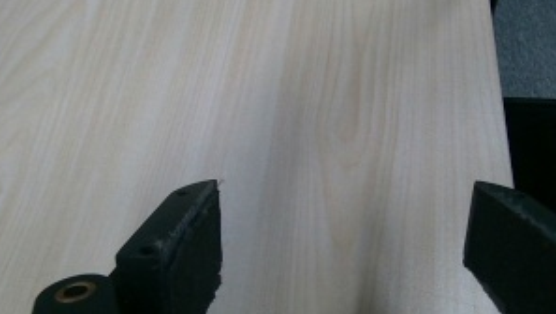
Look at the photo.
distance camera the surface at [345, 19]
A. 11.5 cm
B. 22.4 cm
B
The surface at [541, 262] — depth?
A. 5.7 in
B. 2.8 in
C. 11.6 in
B
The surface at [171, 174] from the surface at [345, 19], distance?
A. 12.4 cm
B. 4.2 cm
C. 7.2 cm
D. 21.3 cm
A
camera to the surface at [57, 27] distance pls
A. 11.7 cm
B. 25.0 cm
B
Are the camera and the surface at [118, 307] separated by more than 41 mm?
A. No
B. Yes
B
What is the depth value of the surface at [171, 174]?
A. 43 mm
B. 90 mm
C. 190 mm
C
